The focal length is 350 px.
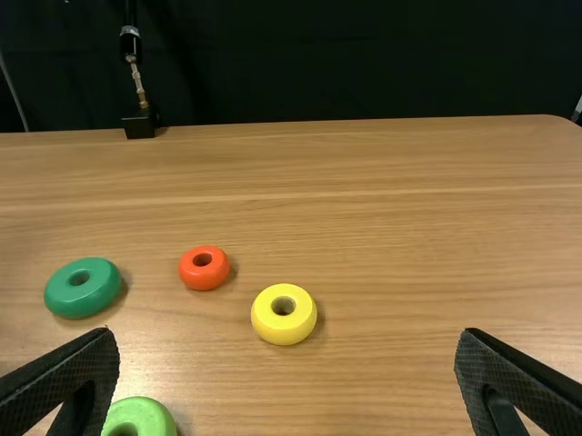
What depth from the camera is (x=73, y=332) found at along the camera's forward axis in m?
0.271

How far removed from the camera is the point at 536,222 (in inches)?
14.20

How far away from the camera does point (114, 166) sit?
491 mm

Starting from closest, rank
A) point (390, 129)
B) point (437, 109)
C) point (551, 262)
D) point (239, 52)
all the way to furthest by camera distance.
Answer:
point (551, 262) → point (390, 129) → point (239, 52) → point (437, 109)

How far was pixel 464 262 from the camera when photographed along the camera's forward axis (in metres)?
0.318

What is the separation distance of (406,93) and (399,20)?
0.120m

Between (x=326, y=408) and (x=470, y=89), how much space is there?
61.7cm

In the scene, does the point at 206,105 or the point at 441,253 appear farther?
the point at 206,105

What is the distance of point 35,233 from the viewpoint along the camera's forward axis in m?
0.375

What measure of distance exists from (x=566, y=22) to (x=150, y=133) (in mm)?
691

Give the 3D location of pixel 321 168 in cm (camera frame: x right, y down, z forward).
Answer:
(4.8, -6.7, 46.6)

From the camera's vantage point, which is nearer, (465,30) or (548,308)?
(548,308)

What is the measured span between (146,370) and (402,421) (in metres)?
0.171

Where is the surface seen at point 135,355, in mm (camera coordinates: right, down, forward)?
(-109, 99, 253)

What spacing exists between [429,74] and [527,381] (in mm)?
648

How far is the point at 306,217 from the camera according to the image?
1.247ft

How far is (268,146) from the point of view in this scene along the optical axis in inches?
20.69

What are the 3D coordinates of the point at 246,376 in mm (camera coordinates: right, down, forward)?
(-26, 106, 238)

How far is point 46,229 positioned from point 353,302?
1.093 ft

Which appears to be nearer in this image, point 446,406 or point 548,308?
point 446,406

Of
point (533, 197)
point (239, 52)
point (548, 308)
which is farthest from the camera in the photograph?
point (239, 52)

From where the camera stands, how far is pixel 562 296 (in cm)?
28.3

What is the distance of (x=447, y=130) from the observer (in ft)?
1.801
